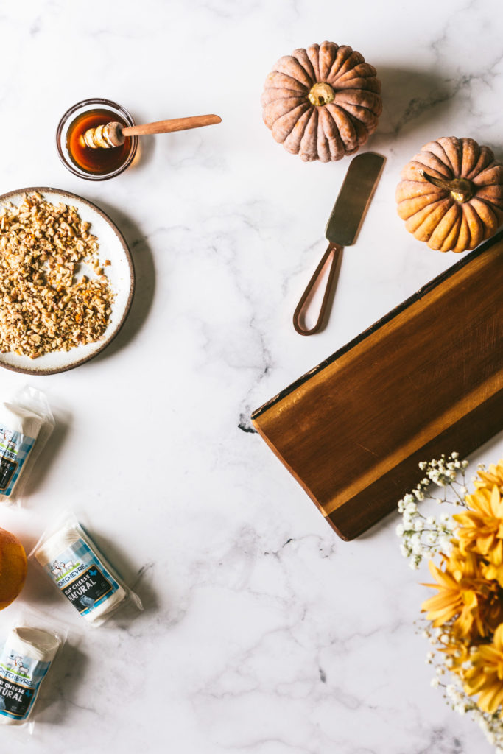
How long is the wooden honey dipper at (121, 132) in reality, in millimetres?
Estimated 144 millimetres.
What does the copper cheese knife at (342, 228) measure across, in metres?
I'd estimate 0.033 metres.
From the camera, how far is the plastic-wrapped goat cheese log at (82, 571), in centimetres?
Somewhere near 84.2 centimetres.
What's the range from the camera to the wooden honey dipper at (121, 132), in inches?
That's 32.4 inches.
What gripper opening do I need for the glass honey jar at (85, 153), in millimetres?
I'd estimate 88 millimetres.
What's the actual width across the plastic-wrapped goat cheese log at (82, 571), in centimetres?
I'd put it at 5.8 centimetres.
